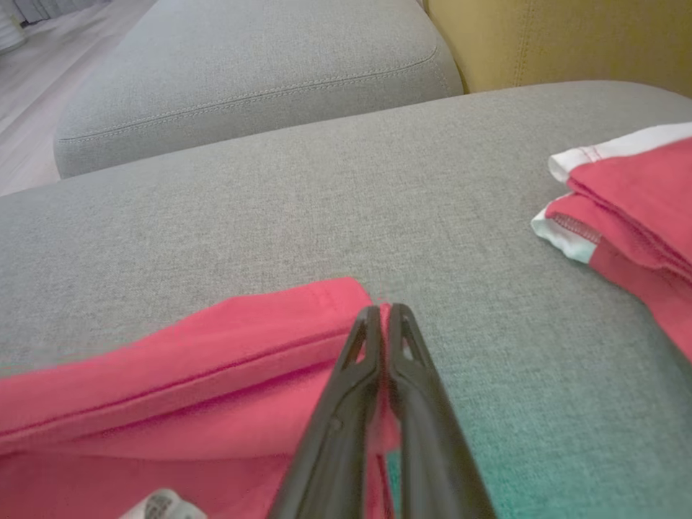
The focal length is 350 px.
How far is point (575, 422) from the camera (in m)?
0.120
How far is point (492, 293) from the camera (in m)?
0.153
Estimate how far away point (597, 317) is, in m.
0.143
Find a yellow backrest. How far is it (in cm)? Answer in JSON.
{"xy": [670, 44], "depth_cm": 35.0}
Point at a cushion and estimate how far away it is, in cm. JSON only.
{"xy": [227, 69], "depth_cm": 42.7}
